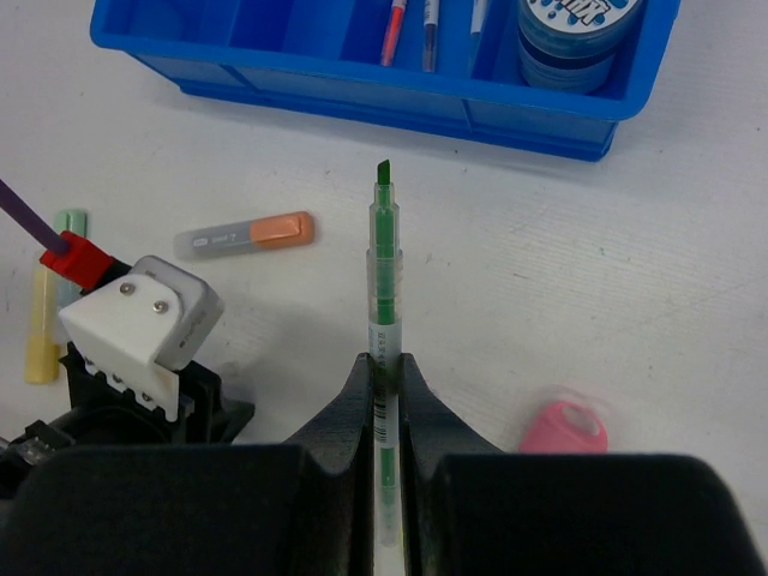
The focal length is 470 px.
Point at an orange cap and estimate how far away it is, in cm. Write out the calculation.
Location: (286, 229)
Edge pixels: (250, 237), (314, 226)
Size in the image = √((314 - 250)² + (237 - 226)²) = 65 px
Actual size ≈ 4.9 cm
Distance = focal length · actual size / size in the image = 470 · 4.9 / 65 = 35.4 cm
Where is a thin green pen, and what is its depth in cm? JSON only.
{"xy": [384, 276], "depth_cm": 12.7}
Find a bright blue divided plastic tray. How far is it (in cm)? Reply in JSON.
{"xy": [360, 102], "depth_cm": 31.4}
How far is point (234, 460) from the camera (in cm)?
3.3
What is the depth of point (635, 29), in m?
0.236
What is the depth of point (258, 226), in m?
0.348
